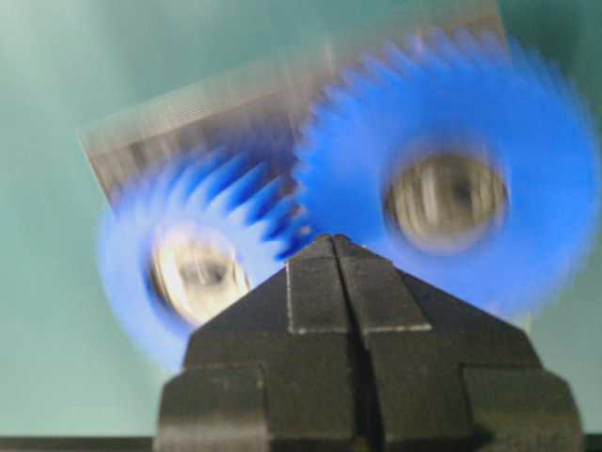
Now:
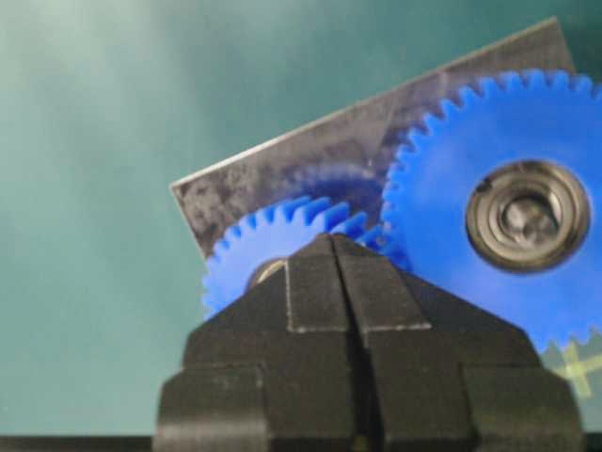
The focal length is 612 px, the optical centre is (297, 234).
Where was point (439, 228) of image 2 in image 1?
[356, 204]
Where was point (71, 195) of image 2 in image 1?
out of view
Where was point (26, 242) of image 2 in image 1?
out of view
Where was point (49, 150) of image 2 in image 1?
out of view
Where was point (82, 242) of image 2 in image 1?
out of view
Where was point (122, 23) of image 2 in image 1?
out of view
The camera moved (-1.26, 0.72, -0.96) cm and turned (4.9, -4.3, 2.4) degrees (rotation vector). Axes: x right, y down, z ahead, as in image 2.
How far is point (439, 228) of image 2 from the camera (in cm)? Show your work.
Match in image 1: (356, 204)
Lens distortion: small
Without the rotation = (356, 204) rotated by (-4.9, 4.3, -2.4) degrees = (403, 253)
Disparity in x = 403 − 439 = -36 px
Pixels from centre = 403 − 297 = 106 px
Depth = (focal length × move right − pixels from centre × move ahead) / disparity = (612 × (-1.26) − 106 × (-0.96)) / (-36) = (-771.12 − (-101.76)) / (-36) = -669.36 / (-36) = 18.6 cm
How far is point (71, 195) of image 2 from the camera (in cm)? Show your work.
Match in image 1: out of view, so can't triangulate
Depth ≈ 26.5 cm
